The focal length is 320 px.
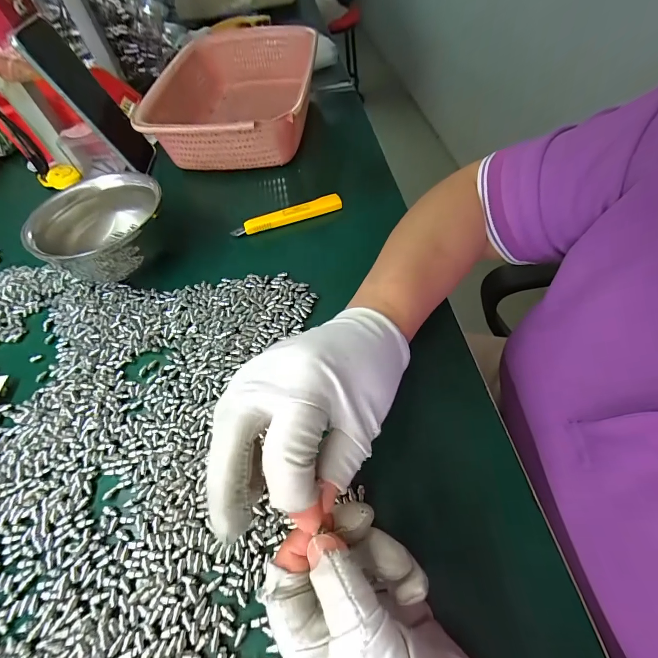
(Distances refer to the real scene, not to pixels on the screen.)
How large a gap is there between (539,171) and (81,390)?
40.8 centimetres

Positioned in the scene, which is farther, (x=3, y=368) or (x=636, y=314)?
(x=3, y=368)

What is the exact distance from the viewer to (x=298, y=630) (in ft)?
0.463

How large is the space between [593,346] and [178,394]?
1.008ft

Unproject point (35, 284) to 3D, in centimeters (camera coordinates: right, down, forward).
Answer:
(-31.0, -4.7, 34.4)

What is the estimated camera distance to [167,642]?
0.178 meters

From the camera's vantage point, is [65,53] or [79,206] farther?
[65,53]

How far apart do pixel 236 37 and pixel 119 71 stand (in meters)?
0.259

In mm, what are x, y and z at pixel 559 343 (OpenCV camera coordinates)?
(171, 11, 241)

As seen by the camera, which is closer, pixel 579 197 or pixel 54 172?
pixel 579 197

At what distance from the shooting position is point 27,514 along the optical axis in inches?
8.76

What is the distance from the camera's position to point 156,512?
0.215 m

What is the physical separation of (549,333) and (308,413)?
0.695 feet

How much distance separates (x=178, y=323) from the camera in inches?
11.84

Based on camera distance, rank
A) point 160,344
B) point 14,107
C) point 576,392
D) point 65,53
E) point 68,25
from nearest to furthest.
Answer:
point 576,392 < point 160,344 < point 65,53 < point 14,107 < point 68,25

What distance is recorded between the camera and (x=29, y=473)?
0.238 m

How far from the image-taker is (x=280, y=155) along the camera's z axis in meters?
0.422

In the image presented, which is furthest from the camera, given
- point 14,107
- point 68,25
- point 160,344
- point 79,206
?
point 68,25

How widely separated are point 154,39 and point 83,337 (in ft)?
2.099

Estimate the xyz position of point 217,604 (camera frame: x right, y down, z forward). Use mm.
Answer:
(-64, 157, 185)

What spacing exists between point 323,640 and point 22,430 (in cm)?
27.2

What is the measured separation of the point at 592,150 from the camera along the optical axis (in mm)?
224

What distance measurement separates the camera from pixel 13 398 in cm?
27.6
